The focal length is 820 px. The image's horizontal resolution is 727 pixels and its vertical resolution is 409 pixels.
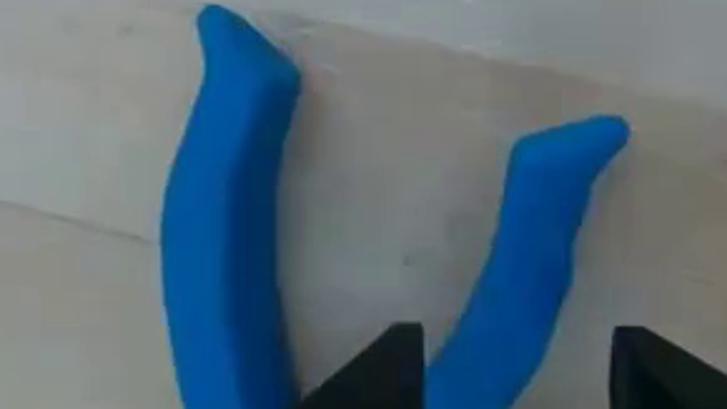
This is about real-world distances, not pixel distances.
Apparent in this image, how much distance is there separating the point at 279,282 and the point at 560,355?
48 mm

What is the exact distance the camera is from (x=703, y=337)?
122mm

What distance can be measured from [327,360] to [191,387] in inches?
0.94

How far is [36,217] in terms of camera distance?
0.15m

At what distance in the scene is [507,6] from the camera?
121 mm

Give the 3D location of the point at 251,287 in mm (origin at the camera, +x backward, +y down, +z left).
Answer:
(-128, 13, 17)

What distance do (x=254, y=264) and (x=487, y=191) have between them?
0.125 ft

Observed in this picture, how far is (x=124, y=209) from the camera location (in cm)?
14.6

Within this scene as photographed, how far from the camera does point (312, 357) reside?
0.463 feet

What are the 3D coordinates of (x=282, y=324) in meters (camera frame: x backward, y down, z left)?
(-0.138, 0.020, 0.013)

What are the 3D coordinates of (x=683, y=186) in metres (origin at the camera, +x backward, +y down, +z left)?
(-0.118, -0.003, -0.048)

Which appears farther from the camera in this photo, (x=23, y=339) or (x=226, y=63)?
(x=23, y=339)

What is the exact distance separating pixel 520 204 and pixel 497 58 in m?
0.02

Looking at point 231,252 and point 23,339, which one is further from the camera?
point 23,339

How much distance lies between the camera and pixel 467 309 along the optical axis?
0.392 feet

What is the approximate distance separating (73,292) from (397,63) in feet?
0.24

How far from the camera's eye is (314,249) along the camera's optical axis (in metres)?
0.14

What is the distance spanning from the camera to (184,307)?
12.6 centimetres

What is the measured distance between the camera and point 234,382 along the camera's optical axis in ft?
0.41
